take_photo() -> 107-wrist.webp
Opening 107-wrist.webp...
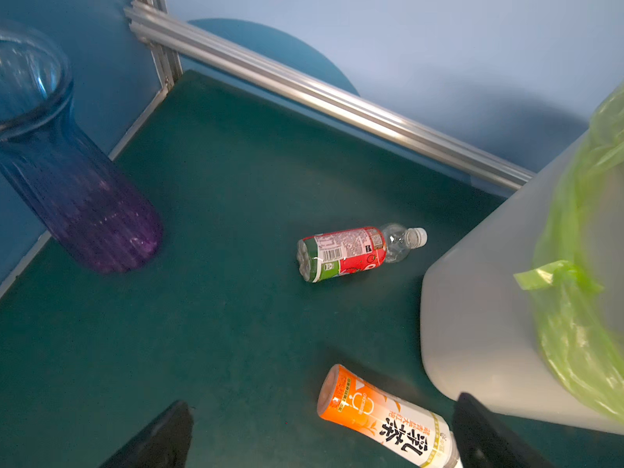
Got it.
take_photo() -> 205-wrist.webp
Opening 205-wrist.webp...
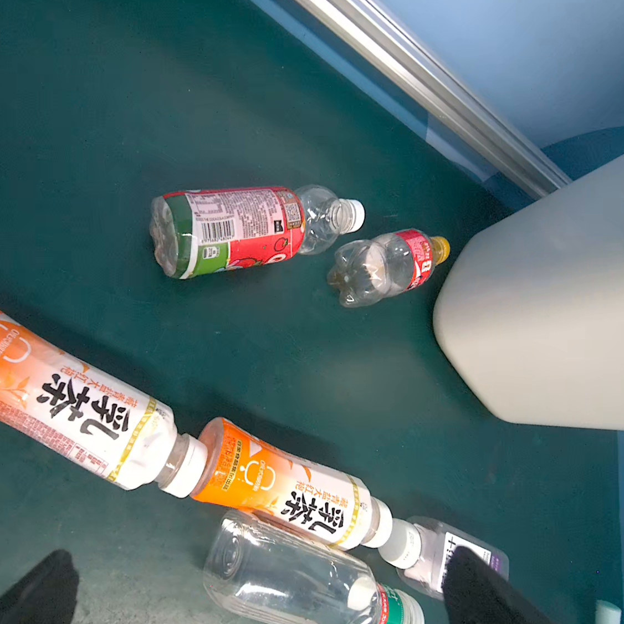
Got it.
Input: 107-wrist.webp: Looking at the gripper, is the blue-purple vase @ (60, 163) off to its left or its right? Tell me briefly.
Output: In the photo, the blue-purple vase @ (60, 163) is found to the left of the gripper.
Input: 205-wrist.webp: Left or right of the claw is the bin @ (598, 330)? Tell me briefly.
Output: The bin @ (598, 330) is positioned to the gripper's right.
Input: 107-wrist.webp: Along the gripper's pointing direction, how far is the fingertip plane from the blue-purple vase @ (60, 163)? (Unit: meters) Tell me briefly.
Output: The approach depth from the fingertips to the blue-purple vase @ (60, 163) is about 0.170 m.
